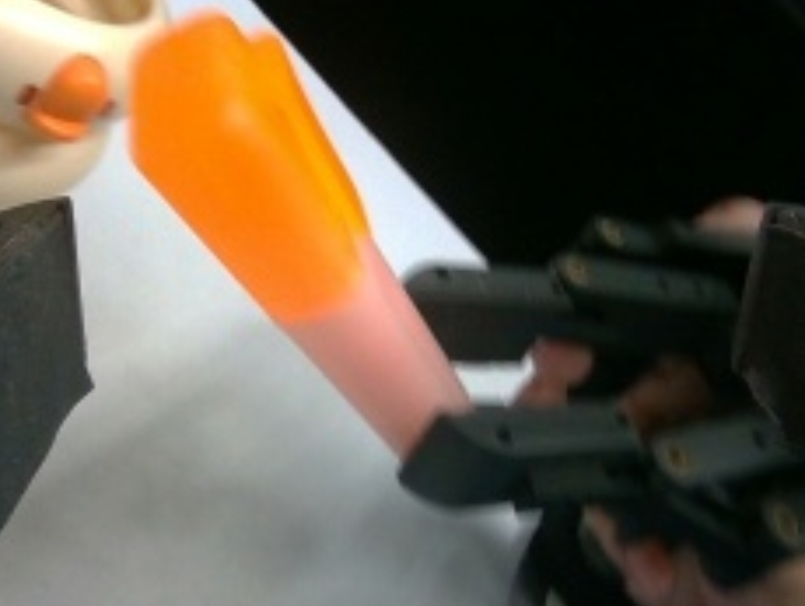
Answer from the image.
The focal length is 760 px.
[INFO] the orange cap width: 2.1 cm
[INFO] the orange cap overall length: 4.3 cm
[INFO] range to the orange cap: 8.9 cm
